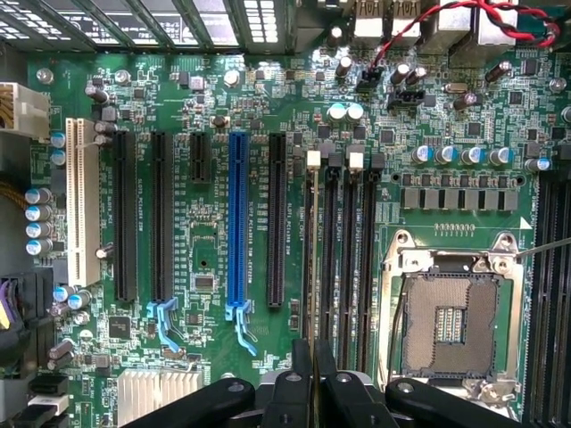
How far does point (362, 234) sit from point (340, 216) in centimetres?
1.6

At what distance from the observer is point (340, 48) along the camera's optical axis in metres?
0.184

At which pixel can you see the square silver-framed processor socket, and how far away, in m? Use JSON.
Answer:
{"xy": [451, 322], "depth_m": 0.191}

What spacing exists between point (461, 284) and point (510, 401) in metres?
0.072

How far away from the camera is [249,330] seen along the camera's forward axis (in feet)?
0.641

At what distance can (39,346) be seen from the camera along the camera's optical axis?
186 mm

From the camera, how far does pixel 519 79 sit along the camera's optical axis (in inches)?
7.25

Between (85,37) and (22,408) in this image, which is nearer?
(85,37)

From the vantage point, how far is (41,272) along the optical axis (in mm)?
186

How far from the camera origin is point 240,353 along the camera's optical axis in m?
0.197

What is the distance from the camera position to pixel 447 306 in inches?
7.52

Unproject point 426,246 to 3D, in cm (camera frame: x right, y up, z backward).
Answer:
(7.7, -1.5, -19.0)

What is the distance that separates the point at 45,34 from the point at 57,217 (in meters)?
0.092

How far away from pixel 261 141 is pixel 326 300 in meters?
0.093

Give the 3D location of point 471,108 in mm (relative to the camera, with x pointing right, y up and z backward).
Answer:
(99, 59, -185)

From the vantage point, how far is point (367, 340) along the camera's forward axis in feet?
0.632
